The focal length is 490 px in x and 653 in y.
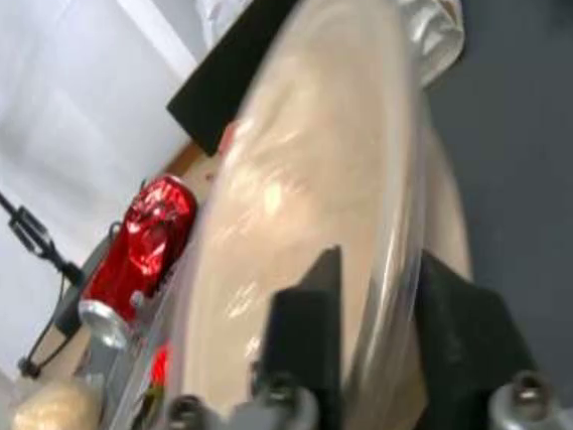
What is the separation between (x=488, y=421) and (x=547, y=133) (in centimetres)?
16.3

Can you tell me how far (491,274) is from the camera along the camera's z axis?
0.193 m

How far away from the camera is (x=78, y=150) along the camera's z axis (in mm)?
884

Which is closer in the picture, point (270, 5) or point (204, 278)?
point (204, 278)

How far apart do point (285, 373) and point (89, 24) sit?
0.733m

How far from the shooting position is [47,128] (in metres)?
0.876

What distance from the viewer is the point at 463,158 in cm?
25.2

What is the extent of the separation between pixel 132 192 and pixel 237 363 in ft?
2.492

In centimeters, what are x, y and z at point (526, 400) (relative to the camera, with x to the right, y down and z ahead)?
(4.2, 2.4, 8.0)

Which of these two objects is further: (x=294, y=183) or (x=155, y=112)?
(x=155, y=112)

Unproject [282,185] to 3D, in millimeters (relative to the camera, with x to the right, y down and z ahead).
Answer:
(-1, -9, 219)

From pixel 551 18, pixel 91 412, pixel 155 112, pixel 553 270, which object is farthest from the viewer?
pixel 155 112

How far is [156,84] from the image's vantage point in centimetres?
76.3

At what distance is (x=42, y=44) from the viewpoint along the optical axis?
806 millimetres

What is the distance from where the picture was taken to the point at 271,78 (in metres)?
0.235

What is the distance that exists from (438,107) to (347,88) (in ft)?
0.417

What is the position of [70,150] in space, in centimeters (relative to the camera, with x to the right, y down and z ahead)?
(-36.6, -8.0, 88.7)

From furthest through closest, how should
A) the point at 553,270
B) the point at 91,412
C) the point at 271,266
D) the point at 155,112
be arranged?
the point at 155,112
the point at 91,412
the point at 271,266
the point at 553,270

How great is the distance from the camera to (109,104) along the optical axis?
0.790 meters

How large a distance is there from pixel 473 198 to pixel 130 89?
0.645 m

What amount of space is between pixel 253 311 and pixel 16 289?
3.360ft

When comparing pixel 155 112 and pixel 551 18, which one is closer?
pixel 551 18

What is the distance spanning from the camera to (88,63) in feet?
2.506
